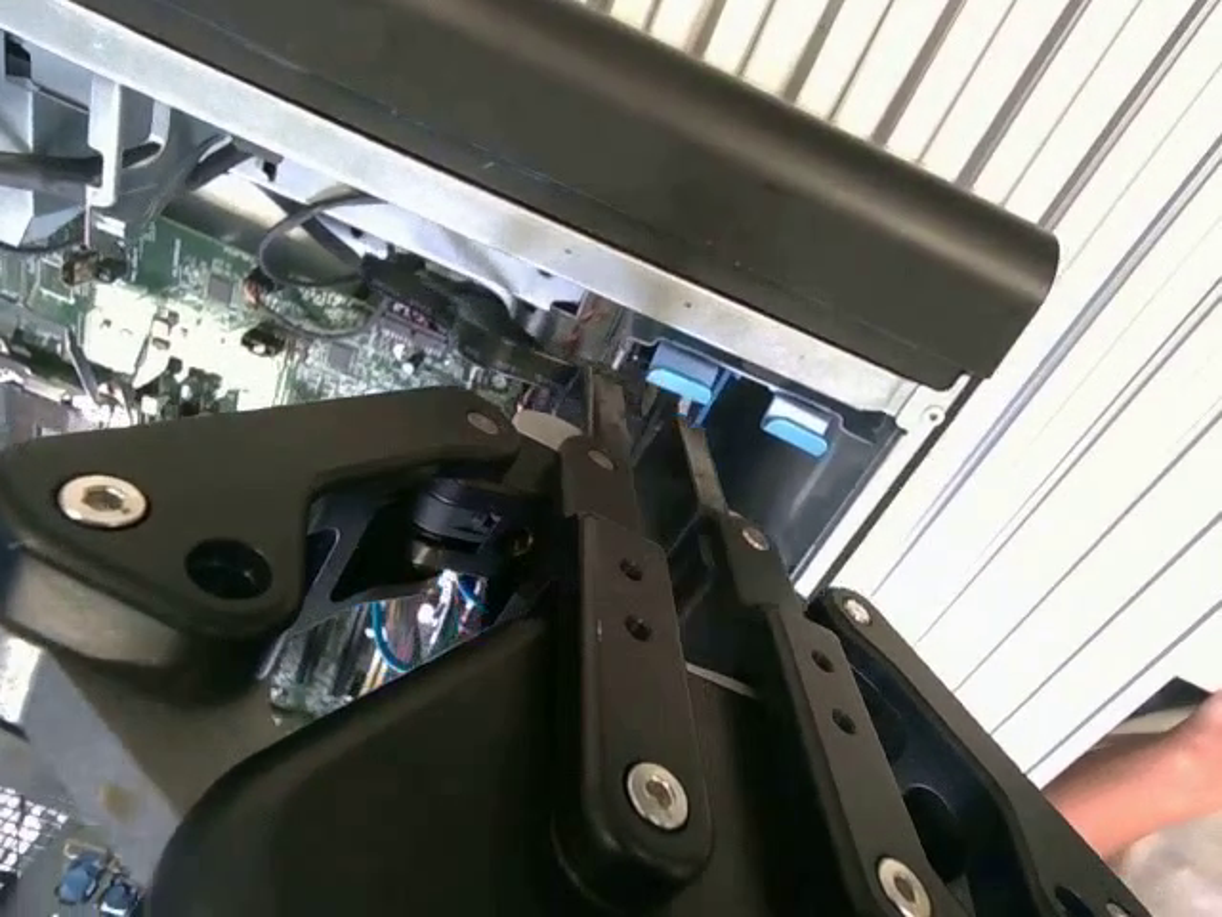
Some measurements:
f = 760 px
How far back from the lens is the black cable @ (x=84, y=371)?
Around 364 millimeters.

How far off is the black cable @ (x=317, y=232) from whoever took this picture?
Around 328 millimeters.

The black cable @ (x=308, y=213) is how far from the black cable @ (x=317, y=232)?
Around 103 millimeters.

